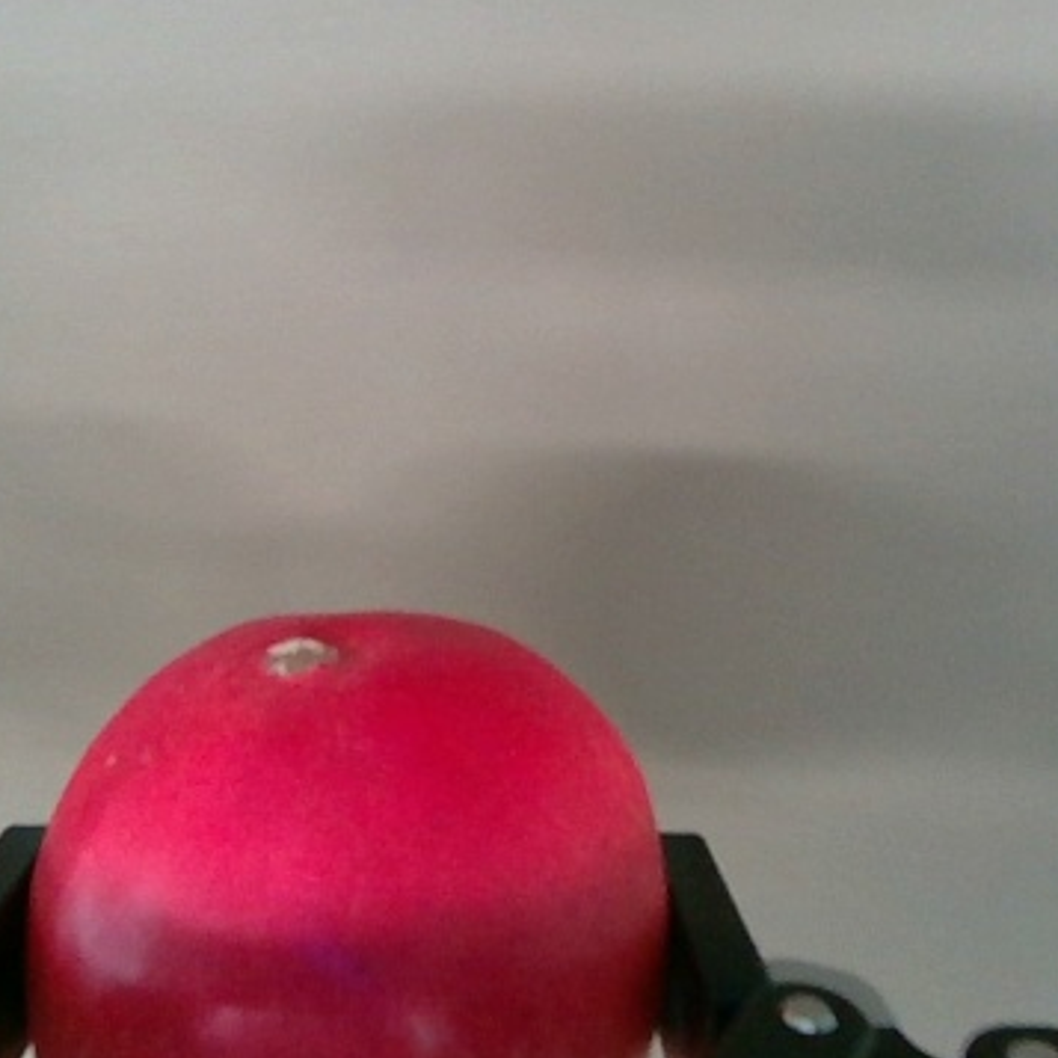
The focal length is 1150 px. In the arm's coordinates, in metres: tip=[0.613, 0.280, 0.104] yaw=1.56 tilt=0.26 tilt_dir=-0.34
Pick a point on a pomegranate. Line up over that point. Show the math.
Pomegranate: at (348, 896)
Where the gripper would land: (426, 557)
Gap right in the picture ≈ 0.005 m, ignoring height (the point only appears left of the landing spot because of the viewpoint)
Gap up in the picture ≈ 0.033 m, ignoring height (the point only appears below the landing spot because of the viewpoint)
Picture right, in the arm's axes = (cos(yaw), sin(yaw)) = (cos(1.56), sin(1.56)) = (0.011, 1.000)
Picture up, in the arm's axes = (-sin(yaw), cos(yaw)) = (-1.000, 0.011)
Move = gap right × picture right + gap up × picture up = 0.005 × (0.011, 1.000) + 0.033 × (-1.000, 0.011) = (-0.033, 0.005) m
New position = tip + move = (0.613, 0.280) + (-0.033, 0.005) = (0.580, 0.285) m
Length of the move = √((-0.033)² + 0.005²) = 0.033 m
Lined up already (within 0.02 m)? 0.033 ≥ 0.02, so no
